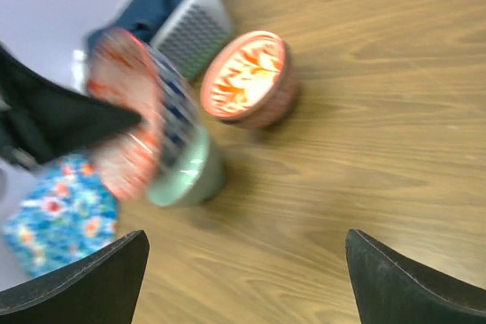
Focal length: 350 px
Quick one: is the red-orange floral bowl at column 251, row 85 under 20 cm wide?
Yes
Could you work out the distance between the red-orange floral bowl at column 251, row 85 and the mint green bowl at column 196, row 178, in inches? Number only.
5.7
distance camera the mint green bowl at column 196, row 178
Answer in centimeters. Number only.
39.3
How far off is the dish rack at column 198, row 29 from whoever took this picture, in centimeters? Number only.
52.6
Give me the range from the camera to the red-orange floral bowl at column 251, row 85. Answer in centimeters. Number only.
44.5
